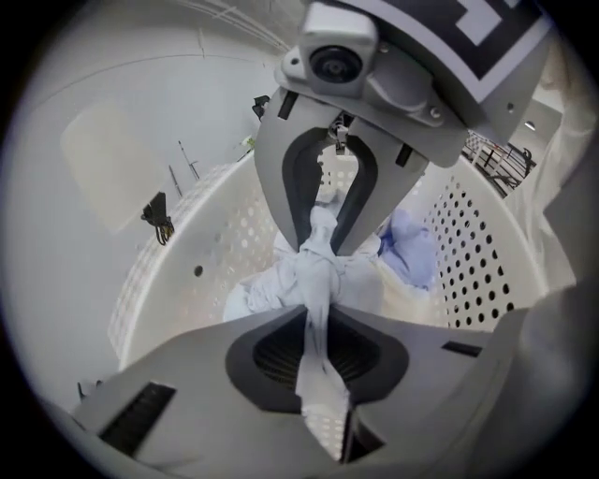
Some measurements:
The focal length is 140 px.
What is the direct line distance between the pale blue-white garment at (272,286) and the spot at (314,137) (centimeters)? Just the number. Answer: 11.5
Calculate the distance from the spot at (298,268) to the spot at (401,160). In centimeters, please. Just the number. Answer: 10.2
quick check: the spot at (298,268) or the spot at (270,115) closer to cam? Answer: spot at (270,115)
